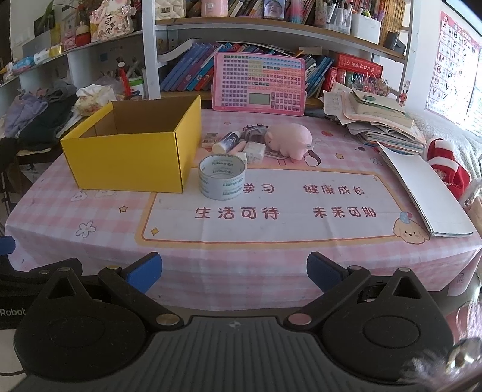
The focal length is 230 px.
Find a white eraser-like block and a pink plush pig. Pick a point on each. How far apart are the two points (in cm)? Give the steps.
White eraser-like block: pixel (255, 150), depth ≈ 46.3 cm
Pink plush pig: pixel (289, 140), depth ≈ 46.2 cm
Gap across the image ≈ 7.9 cm
Depth gap = 46.3 − 46.2 = 0.1 cm
Total distance = √(gap across the image² + depth gap²) = √(7.9² + 0.1²) = 7.9 cm
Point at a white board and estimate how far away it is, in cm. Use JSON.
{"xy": [421, 186], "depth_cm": 41.1}
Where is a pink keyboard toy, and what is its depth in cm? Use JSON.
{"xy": [258, 84], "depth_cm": 67.8}
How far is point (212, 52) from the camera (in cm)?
67.2
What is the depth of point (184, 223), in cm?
34.1
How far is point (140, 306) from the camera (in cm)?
6.1
